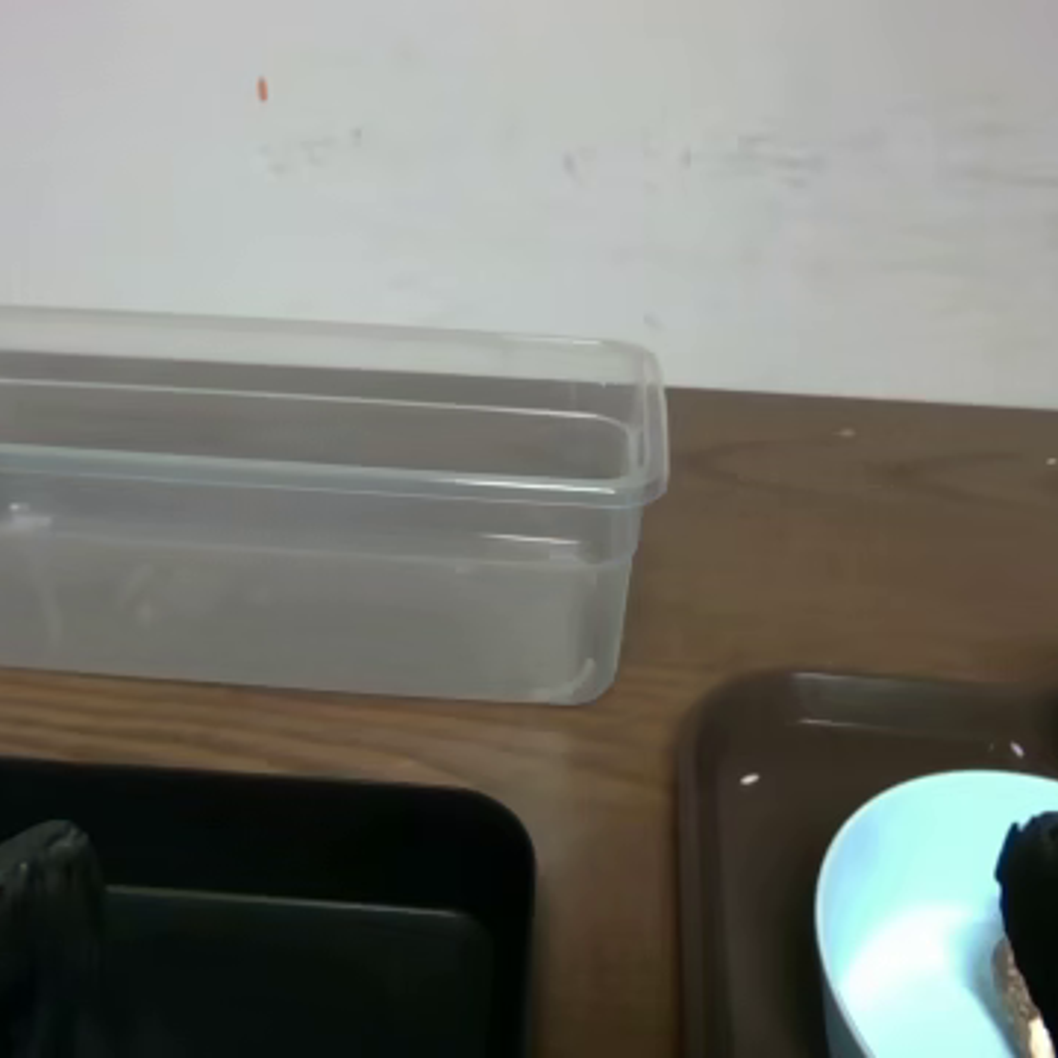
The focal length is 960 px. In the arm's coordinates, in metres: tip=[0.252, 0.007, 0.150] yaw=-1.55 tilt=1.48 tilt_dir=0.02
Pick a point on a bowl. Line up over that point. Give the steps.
Bowl: at (933, 912)
Going straight down, the gripper lands: below the image
Error right in the image ≈ 0.116 m
Error up in the image ≈ 0.112 m
Image right, in the arm's axes = (cos(yaw), sin(yaw)) = (cos(-1.55), sin(-1.55)) = (0.021, -1.000)
Image up, in the arm's axes = (-sin(yaw), cos(yaw)) = (1.000, 0.021)
Move = error right × image right + error up × image up = 0.116 × (0.021, -1.000) + 0.112 × (1.000, 0.021) = (0.114, -0.114) m
Goal = tip + move = (0.252, 0.007) + (0.114, -0.114) = (0.366, -0.107) m
Length of the move = √(0.114² + (-0.114)²) = 0.161 m
Lined up already (within 0.02 m)? 0.161 ≥ 0.02, so no
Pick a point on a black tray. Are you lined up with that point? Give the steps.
Black tray: at (198, 883)
Going straight down, the gripper lands: below the image
Error right in the image ≈ -0.095 m
Error up in the image ≈ 0.118 m
Image right, in the arm's axes = (cos(yaw), sin(yaw)) = (cos(-1.55), sin(-1.55)) = (0.021, -1.000)
Image up, in the arm's axes = (-sin(yaw), cos(yaw)) = (1.000, 0.021)
Move = error right × image right + error up × image up = -0.095 × (0.021, -1.000) + 0.118 × (1.000, 0.021) = (0.116, 0.097) m
Goal = tip + move = (0.252, 0.007) + (0.116, 0.097) = (0.368, 0.104) m
Length of the move = √(0.116² + 0.097²) = 0.151 m
Lined up (within 0.02 m)? 0.151 ≥ 0.02, so no
